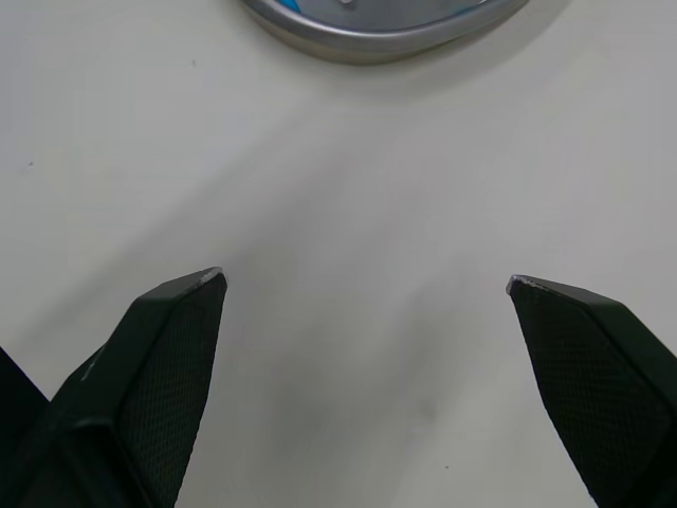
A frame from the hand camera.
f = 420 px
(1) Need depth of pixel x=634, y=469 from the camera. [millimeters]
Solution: About 61 mm from the camera.
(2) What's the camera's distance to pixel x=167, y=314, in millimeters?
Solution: Pixel x=167, y=314 sits about 68 mm away.
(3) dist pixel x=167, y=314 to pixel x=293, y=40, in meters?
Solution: Close to 0.127 m.
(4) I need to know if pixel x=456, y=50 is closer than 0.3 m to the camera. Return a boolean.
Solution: true
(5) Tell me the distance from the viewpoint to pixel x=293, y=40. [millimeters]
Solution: It's roughly 156 mm from the lens.
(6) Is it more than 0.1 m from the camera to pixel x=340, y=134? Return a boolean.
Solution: true
